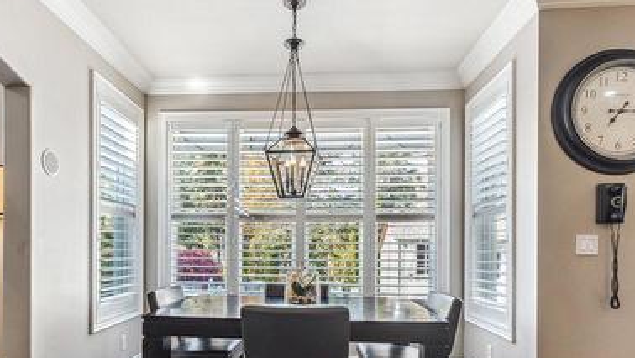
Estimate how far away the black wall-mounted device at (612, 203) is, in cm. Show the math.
Edge pixels: (610, 182), (610, 224)
True size ~ 25.0 cm
Size in pixels = 224 - 182 = 42 px
Focal length ~ 460 px
Depth = focal length * true size / size in pixels = 460 * 25.0 / 42 = 273.8 cm
